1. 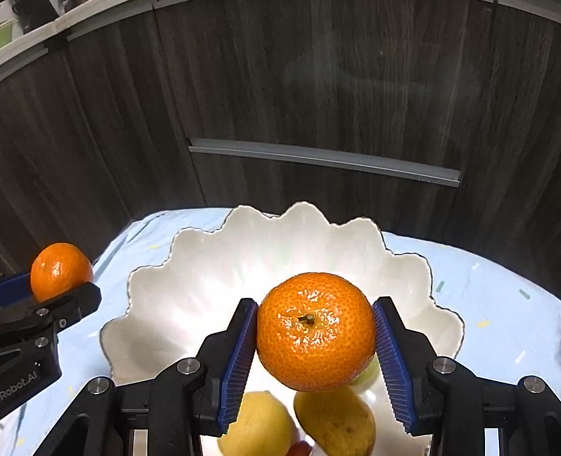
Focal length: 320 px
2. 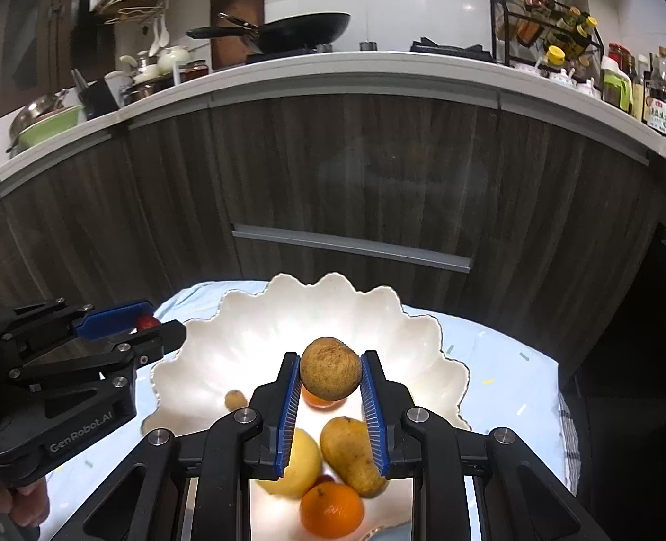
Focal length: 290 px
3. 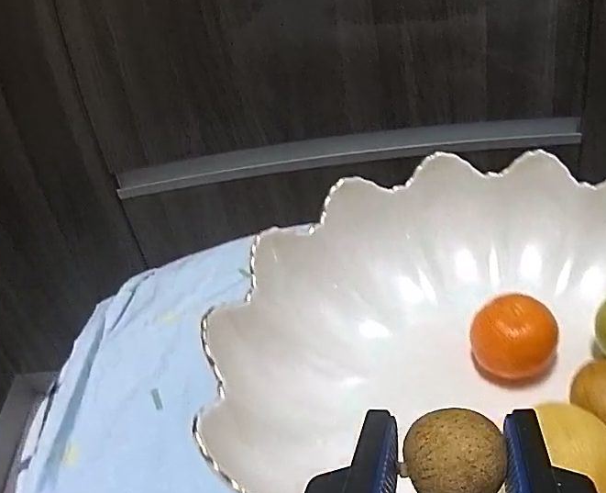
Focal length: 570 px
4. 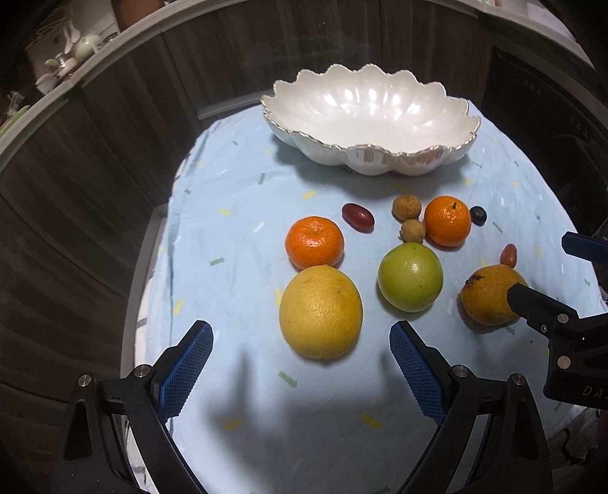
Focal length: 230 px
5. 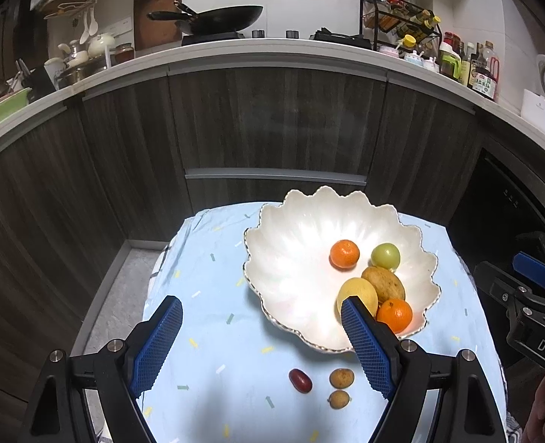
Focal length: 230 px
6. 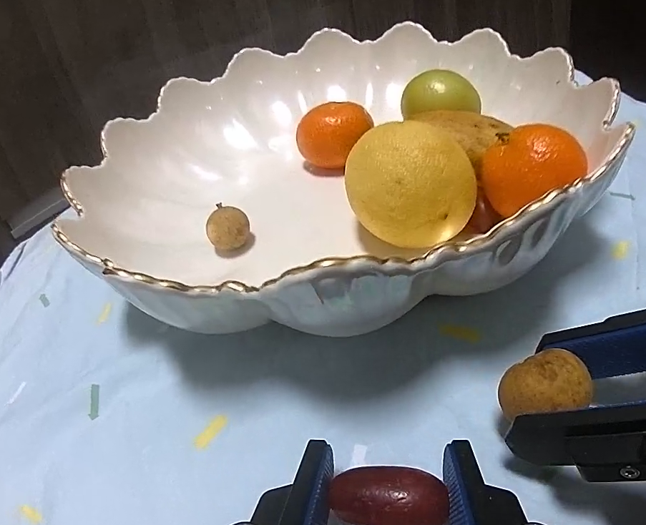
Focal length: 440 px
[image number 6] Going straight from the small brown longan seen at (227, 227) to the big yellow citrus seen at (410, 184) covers 9 centimetres.
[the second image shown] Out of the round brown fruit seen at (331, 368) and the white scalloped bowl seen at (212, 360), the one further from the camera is the white scalloped bowl.
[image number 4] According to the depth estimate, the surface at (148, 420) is 4 centimetres from the camera.
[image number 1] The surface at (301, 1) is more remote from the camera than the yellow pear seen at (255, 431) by 22 centimetres.
